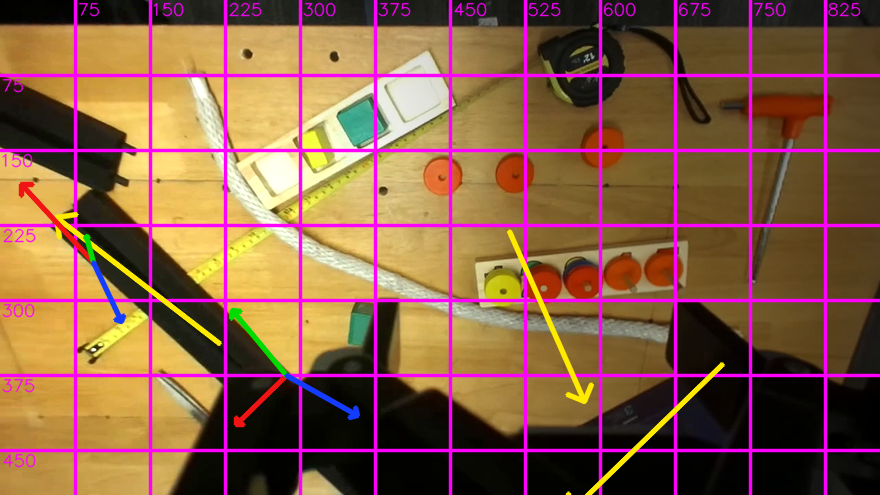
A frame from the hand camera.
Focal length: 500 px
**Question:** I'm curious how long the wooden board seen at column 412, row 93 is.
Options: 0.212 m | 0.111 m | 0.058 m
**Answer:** 0.212 m

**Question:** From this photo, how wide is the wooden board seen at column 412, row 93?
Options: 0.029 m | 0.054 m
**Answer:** 0.054 m

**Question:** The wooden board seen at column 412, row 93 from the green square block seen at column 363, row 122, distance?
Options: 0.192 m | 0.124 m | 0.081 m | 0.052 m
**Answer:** 0.052 m

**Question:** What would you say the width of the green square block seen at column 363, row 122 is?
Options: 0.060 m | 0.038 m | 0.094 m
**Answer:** 0.038 m

